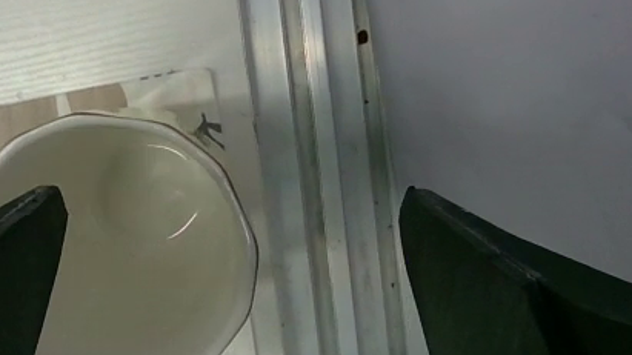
Operator: With respect to the gripper, is the metal edge strip at <286, 119> located on the left or on the right?
Robot: right
Operator: depth from camera for the metal edge strip at <286, 119>
Robot: around 27.5 centimeters
